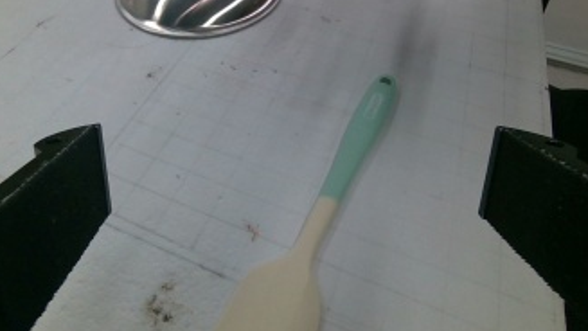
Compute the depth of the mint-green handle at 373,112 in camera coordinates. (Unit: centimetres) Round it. 25 cm
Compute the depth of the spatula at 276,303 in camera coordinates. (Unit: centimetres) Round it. 18 cm
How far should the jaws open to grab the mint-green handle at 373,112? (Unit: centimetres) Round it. 2 cm
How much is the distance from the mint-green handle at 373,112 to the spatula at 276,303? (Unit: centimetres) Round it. 13 cm
